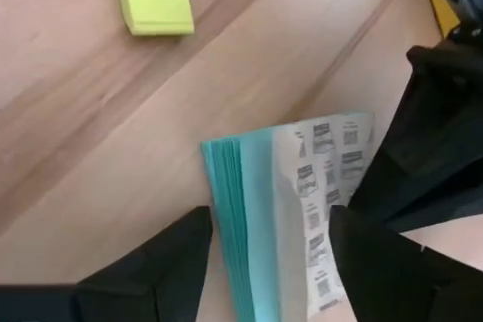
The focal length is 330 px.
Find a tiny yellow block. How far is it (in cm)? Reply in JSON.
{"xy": [154, 0], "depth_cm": 9.6}
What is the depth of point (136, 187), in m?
0.099
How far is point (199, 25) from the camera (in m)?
0.110
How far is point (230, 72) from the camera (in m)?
0.117
